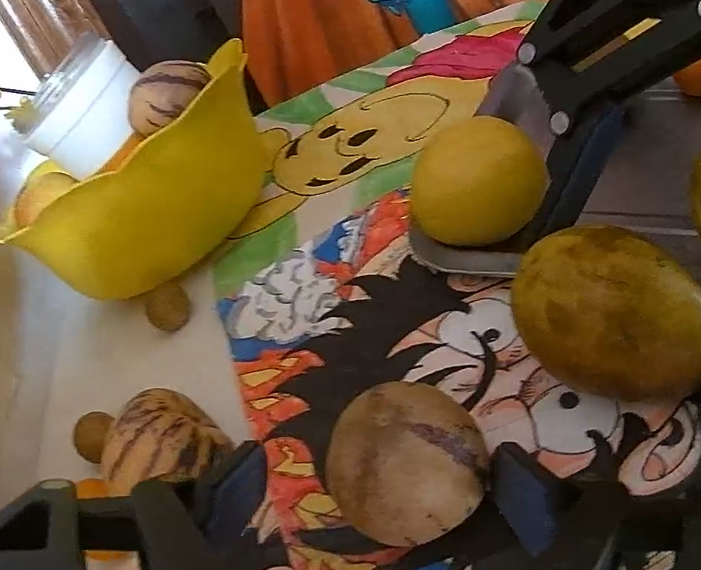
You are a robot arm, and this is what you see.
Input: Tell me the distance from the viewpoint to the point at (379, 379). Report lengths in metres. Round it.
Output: 0.21 m from the camera.
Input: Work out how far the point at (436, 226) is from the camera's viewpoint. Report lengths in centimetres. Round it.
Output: Depth: 23 cm.
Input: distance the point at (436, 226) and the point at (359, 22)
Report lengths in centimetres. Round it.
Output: The distance is about 58 cm.
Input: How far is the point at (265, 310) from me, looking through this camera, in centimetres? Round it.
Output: 28 cm, roughly.
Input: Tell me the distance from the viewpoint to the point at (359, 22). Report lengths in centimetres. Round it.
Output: Around 70 cm.
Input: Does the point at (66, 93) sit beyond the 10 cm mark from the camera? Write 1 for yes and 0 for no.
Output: 1
